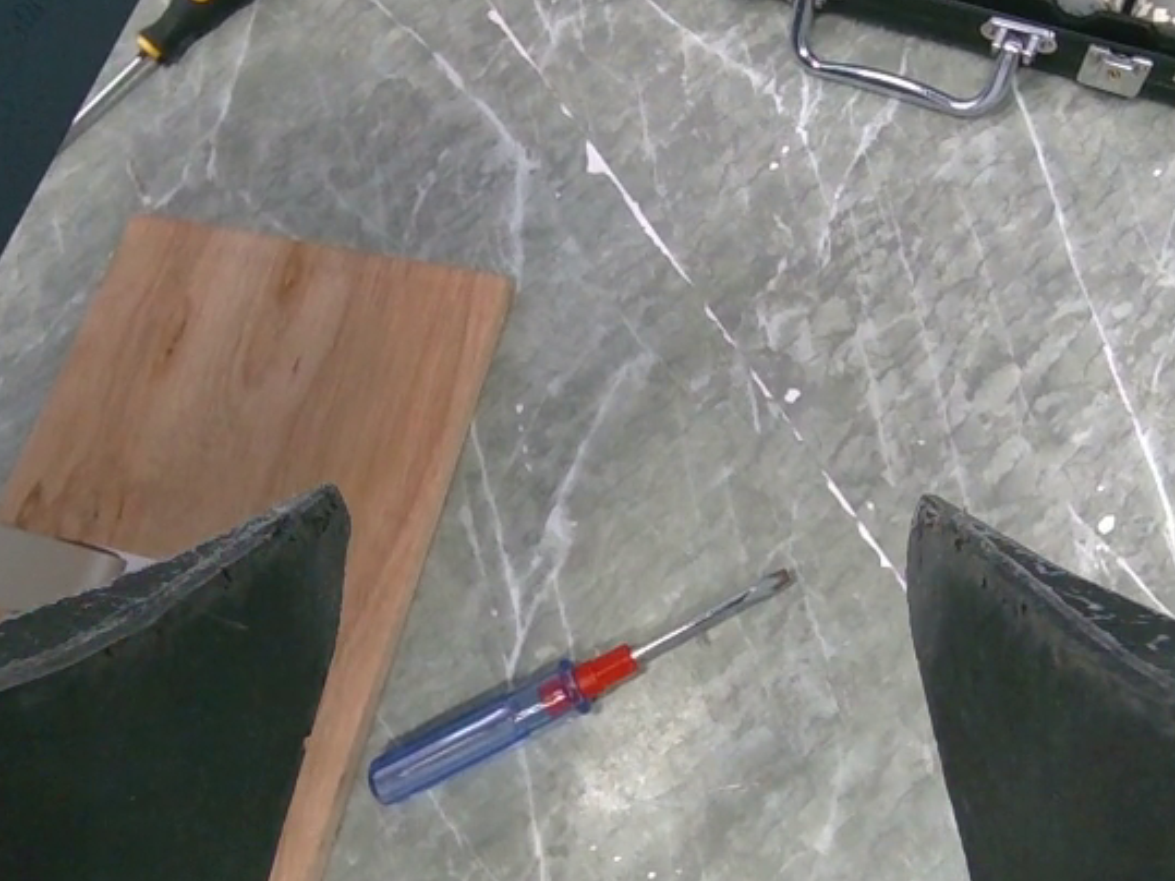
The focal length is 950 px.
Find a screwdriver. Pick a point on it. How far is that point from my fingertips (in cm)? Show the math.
Where the fingertips would meet: at (625, 509), depth ≈ 14.9 cm
Screwdriver: at (561, 694), depth ≈ 38.3 cm
Forward = object depth - fingertip depth = 38.3 - 14.9 = 23.4 cm
Right of the fingertips ≈ -3.6 cm
Down from the fingertips ≈ 10.3 cm
Distance = √(forward² + right² + down²) = √(23.4² + (-3.6)² + 10.3²) = 25.8 cm
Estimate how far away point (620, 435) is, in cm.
43.7
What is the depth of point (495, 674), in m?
0.409
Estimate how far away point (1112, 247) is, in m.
0.430
